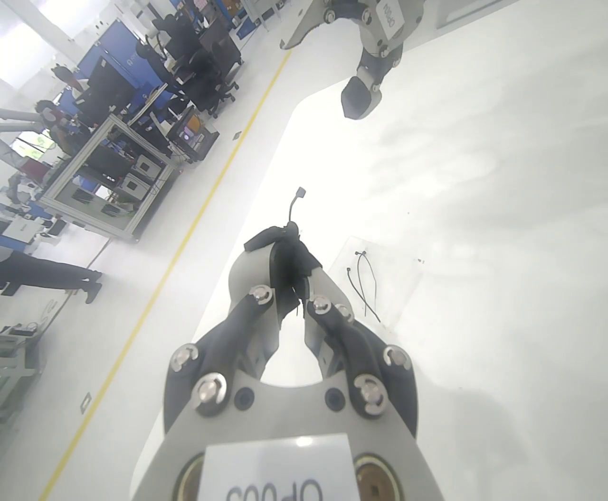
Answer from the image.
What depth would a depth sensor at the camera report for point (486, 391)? Point (486, 391) sits about 19.7 cm away.
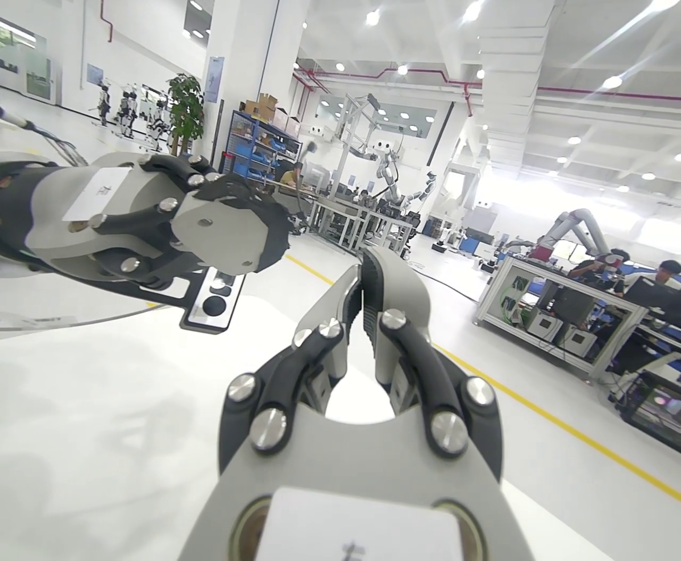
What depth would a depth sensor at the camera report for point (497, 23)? Point (497, 23) sits about 323.5 cm away.
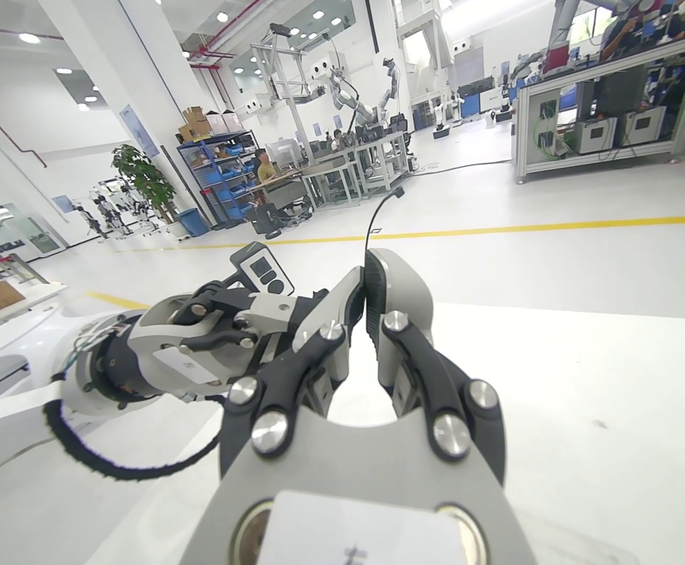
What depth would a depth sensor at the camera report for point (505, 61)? Point (505, 61) sits about 474.9 cm away.
